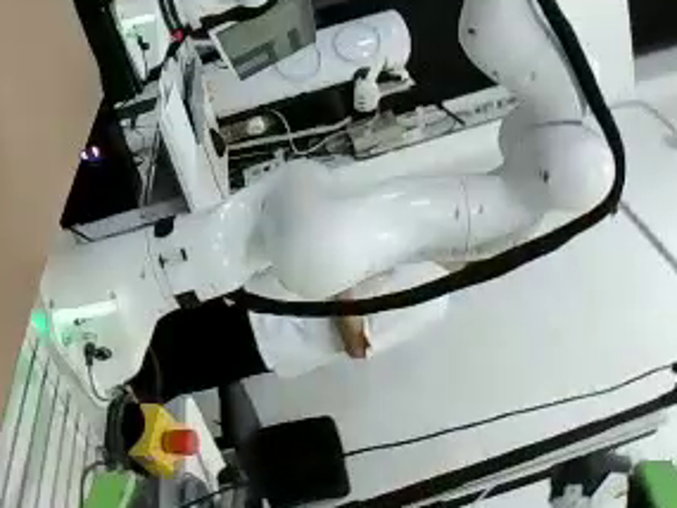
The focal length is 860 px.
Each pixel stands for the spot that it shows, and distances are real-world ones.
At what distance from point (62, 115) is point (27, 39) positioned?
94mm

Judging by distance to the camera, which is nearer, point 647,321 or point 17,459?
point 17,459

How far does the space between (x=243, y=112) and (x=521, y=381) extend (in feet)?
6.071

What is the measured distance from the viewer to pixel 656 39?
520.8 cm

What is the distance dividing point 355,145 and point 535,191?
164.92 inches

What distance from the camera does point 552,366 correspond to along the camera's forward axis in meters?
3.598

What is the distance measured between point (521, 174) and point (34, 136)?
574mm

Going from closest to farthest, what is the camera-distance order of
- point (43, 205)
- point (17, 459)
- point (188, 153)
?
point (43, 205) → point (17, 459) → point (188, 153)

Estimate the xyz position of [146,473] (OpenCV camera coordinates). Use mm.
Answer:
(-271, 307, 1160)

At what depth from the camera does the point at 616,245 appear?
4131mm

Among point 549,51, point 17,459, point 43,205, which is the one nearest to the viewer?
point 43,205

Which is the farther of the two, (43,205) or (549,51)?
(549,51)

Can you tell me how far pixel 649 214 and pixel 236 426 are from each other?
7.734 feet

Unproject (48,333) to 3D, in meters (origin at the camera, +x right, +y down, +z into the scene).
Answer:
(-0.345, 0.094, 0.981)

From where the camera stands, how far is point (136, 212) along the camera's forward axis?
7.269 ft

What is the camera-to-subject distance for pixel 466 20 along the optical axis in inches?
39.04

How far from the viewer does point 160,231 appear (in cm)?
102.7

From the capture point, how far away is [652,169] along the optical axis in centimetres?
452.7

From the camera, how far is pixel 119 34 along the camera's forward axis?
197.6 centimetres

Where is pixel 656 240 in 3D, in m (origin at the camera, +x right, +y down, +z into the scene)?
(1.541, -0.062, 3.977)

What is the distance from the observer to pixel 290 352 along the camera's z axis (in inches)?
110.42

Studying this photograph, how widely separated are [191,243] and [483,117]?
178.66 inches

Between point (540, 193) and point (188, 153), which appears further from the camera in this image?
point (188, 153)
